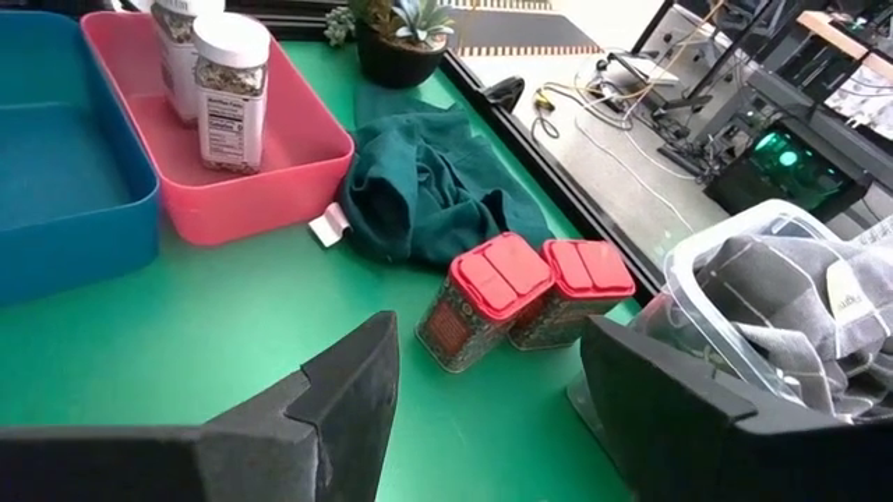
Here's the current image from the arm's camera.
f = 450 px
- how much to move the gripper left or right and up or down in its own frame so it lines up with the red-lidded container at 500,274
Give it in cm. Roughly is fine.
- 2 cm to the right, 6 cm down
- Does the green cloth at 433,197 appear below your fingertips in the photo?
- no
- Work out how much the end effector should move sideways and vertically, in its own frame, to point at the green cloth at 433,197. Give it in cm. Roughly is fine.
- 3 cm to the left, 3 cm down
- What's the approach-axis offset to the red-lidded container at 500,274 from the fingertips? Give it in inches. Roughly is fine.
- 6 in
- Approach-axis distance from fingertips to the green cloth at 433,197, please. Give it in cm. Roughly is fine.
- 27 cm
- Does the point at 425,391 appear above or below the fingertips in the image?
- below
